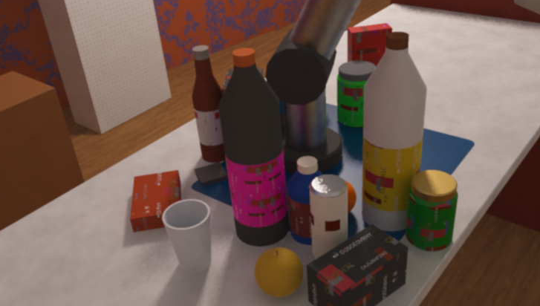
Tell me the distance from the camera to the cup located at (x=191, y=238). Measure in millimeters.
767

How far apart are the jar located at (x=431, y=210) and pixel (x=451, y=10) in real space, point to point (millimeters)?
1158

How far does the jar located at (x=431, y=210) lie from the point of view of this shot (millimeters)?
767

From the camera, how far is pixel (x=451, y=10) (millimeters)?
1728

Please tell me the depth of the can located at (x=328, y=213) as seen from the camera. Measure in millimeters.
749

Compute the depth of the box located at (x=356, y=275) in camera coordinates. Measure in millimeters.
689

For pixel (x=275, y=205) and pixel (x=202, y=67), whose distance to the camera is larger?
pixel (x=202, y=67)

Say the depth of pixel (x=403, y=203). Measure in millimeters.
832

